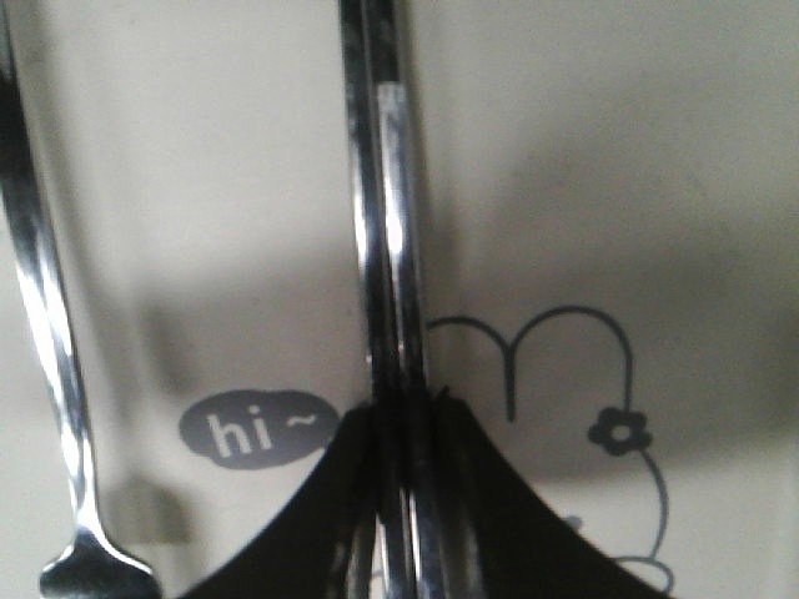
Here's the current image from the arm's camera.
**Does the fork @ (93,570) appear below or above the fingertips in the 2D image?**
below

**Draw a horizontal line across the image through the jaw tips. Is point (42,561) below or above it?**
below

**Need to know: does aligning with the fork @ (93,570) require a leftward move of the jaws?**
yep

